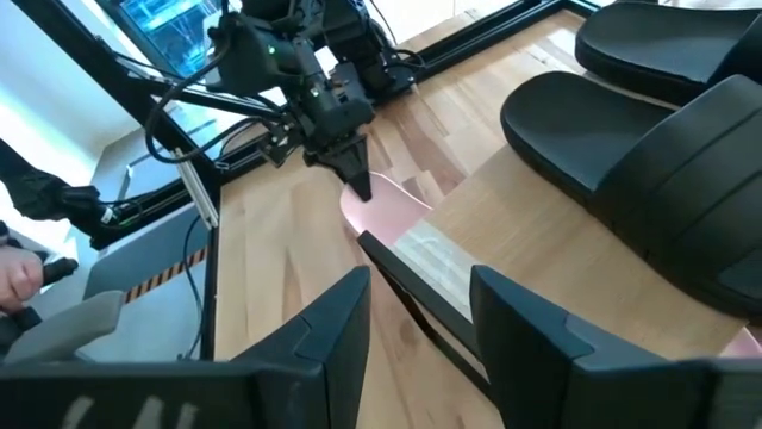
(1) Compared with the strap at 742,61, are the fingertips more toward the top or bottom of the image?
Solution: bottom
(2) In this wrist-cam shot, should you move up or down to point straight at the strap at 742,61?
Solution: up
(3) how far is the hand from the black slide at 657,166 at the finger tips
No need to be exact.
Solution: ~173 mm
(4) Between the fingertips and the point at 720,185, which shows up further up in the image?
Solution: the point at 720,185
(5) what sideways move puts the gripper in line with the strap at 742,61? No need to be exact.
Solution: 208 mm to the right
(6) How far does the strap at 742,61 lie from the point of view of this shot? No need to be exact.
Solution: ~237 mm
